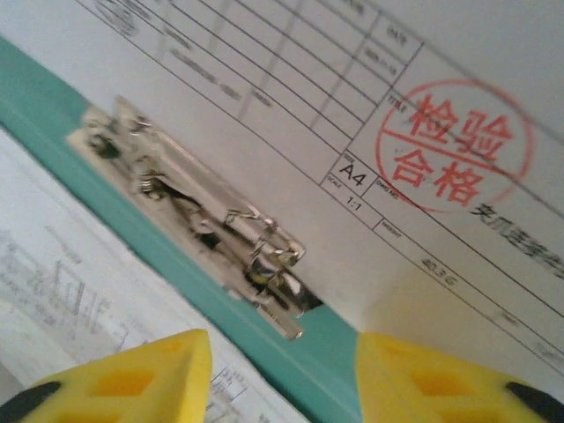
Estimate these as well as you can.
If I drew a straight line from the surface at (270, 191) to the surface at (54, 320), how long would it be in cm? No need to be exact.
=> ~26 cm
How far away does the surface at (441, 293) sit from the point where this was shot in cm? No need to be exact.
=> ~8 cm
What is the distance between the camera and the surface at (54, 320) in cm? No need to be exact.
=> ~26 cm
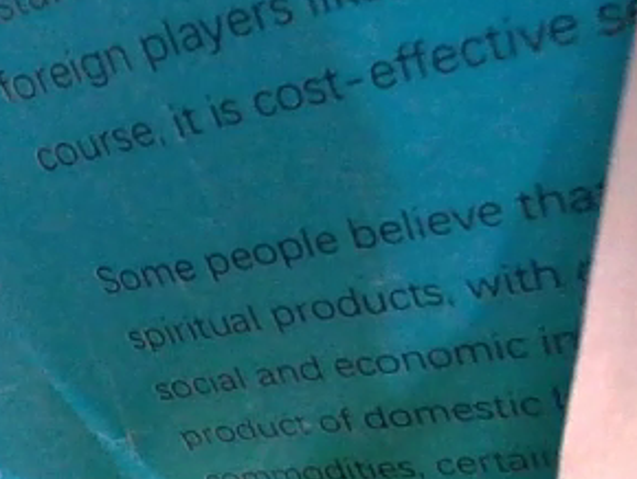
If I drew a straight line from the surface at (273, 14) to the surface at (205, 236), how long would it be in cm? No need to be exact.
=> ~2 cm
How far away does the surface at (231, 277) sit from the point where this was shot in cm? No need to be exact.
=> ~8 cm
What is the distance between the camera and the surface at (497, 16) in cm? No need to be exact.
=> ~6 cm
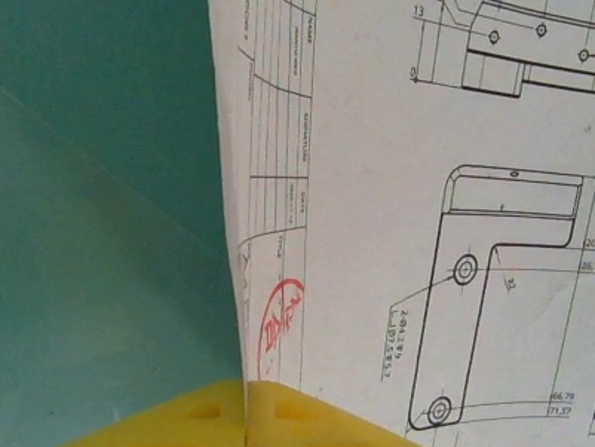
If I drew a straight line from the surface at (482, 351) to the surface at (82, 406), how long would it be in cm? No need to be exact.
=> ~11 cm
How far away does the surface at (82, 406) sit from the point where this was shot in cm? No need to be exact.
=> ~12 cm
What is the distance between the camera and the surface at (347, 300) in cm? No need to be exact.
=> ~14 cm
